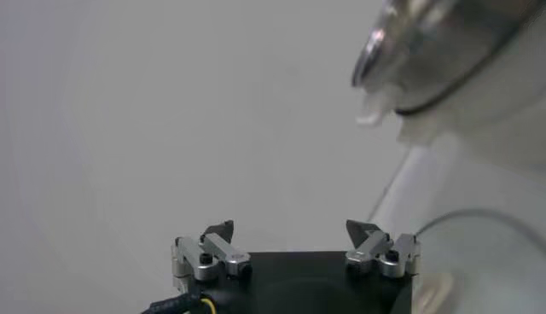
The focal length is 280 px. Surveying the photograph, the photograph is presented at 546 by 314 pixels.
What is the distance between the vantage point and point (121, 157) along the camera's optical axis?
64.0 centimetres

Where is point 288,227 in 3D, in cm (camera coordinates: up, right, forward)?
(-15.1, 3.6, 64.9)

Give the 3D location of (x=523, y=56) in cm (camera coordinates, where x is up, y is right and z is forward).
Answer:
(8.0, 19.2, 21.4)

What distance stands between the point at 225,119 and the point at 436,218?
44.9cm

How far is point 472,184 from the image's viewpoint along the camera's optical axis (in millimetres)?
390

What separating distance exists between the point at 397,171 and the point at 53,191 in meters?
0.79

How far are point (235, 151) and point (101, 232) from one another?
36.3 centimetres

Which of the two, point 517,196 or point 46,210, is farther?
point 46,210

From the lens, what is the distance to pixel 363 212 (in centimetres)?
64.6

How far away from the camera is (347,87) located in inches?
24.75

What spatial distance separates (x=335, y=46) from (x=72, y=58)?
0.60 m

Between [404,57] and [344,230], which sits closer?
[404,57]

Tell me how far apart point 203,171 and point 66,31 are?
45.1cm

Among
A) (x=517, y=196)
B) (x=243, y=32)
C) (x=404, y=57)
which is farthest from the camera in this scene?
(x=243, y=32)

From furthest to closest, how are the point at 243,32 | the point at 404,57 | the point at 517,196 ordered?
the point at 243,32
the point at 517,196
the point at 404,57

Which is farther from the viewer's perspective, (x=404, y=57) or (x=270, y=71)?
(x=270, y=71)

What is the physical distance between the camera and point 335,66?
2.052 ft

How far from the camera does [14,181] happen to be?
25.37 inches

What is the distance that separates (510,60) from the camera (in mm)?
217

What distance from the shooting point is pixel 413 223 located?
0.48 metres

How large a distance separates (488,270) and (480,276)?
0.43 inches

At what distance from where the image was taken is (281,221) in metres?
0.65

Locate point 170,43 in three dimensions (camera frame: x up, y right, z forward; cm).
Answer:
(26.7, -23.2, 63.1)
